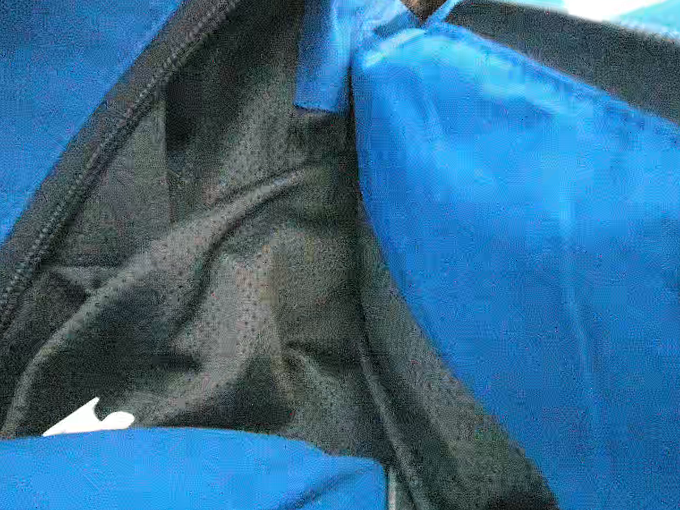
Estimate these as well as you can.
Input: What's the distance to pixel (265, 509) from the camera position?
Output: 67 mm
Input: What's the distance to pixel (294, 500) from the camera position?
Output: 69 mm
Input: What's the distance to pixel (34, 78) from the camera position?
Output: 79 mm
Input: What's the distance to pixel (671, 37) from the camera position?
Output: 56 mm
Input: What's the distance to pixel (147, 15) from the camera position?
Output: 78 mm
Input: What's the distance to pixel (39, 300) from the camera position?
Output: 94 mm
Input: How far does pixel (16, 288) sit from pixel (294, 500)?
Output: 75 mm
